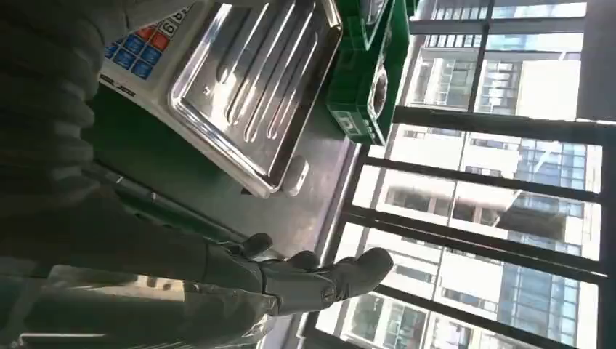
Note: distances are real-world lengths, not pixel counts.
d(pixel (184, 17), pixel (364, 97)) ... 482 mm
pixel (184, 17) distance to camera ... 314 mm
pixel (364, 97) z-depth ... 724 mm
